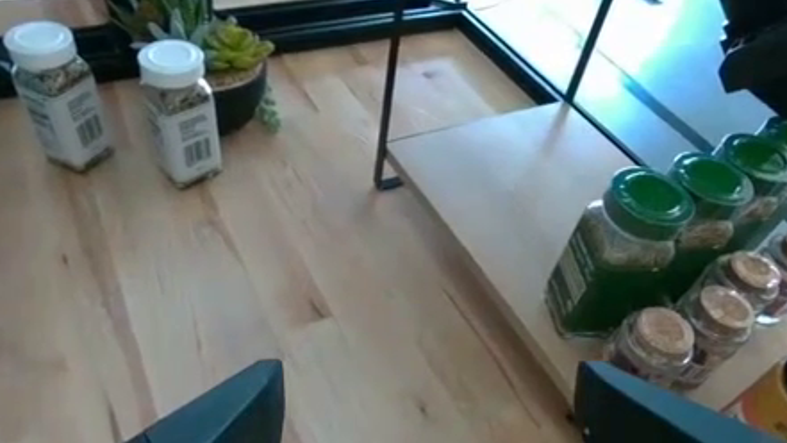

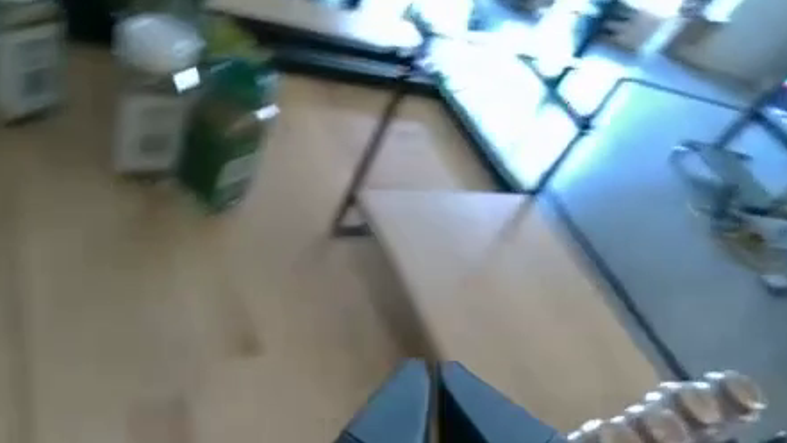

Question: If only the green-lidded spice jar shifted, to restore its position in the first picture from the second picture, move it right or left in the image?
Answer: Right

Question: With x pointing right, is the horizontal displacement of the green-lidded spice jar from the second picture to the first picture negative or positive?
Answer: Positive

